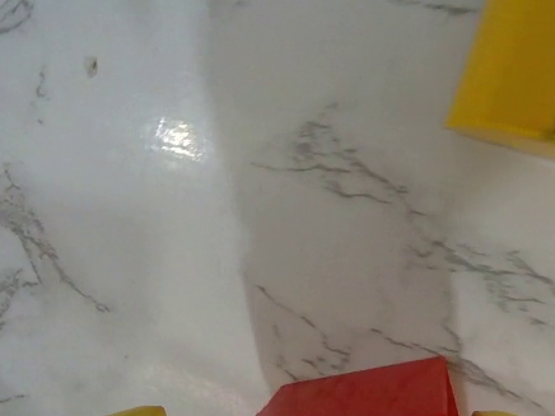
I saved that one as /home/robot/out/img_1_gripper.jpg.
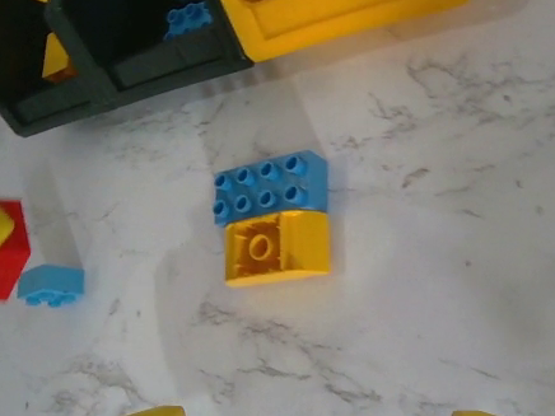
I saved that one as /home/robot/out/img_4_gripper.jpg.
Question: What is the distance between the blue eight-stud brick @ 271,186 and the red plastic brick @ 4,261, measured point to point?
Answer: 13.1 centimeters.

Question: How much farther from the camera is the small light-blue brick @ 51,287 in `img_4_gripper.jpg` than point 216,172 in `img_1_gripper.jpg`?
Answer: 23.6 centimeters.

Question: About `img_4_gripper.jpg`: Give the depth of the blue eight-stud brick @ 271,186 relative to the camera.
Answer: 26.7 centimeters.

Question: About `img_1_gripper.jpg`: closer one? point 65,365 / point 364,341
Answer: Point 364,341.

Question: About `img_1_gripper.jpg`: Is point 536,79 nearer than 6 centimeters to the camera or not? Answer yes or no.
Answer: No.

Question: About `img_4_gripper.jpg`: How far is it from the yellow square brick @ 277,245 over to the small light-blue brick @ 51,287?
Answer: 18.8 centimeters.

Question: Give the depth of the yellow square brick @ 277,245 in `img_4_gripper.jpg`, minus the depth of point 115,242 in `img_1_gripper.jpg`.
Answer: 12.9 centimeters.

